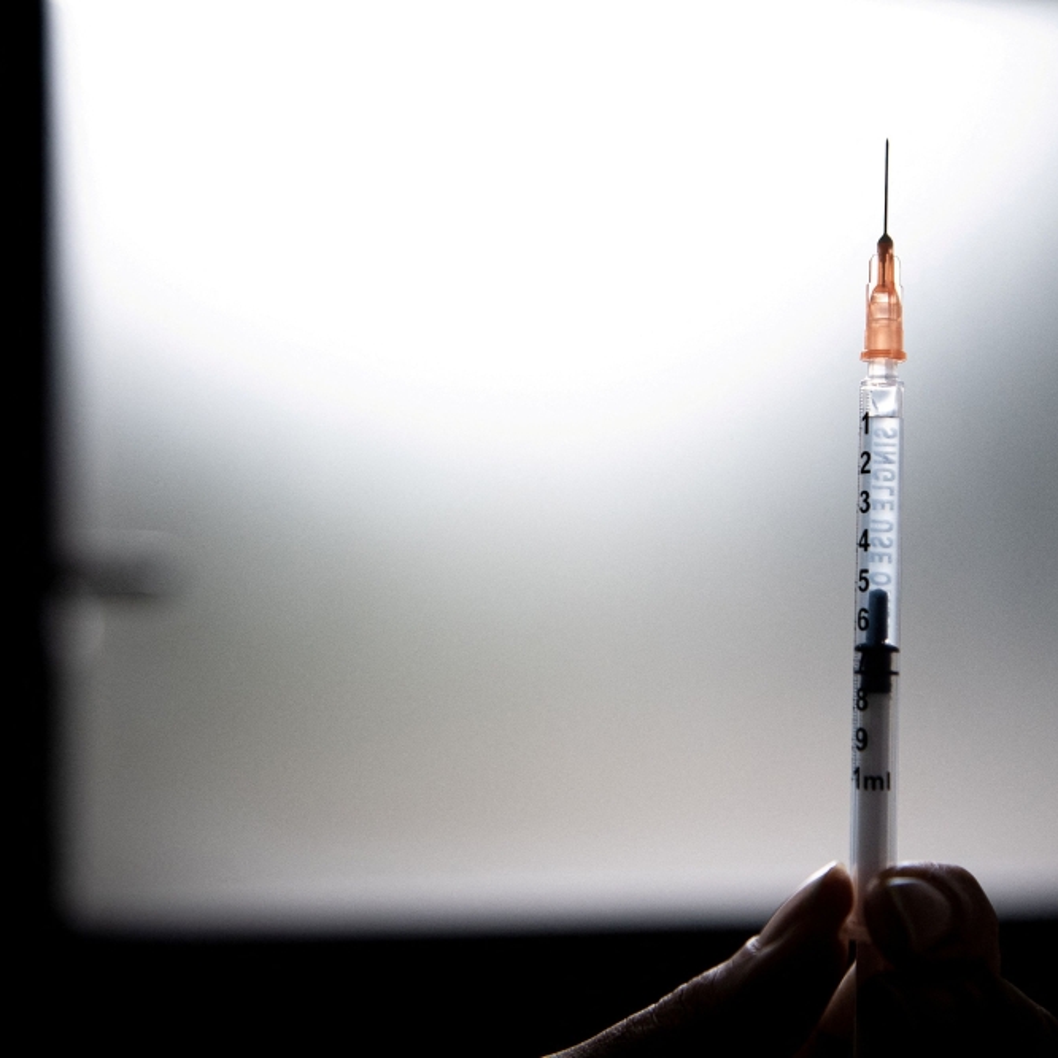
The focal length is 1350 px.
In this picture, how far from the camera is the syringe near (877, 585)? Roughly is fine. The depth is 20 cm.
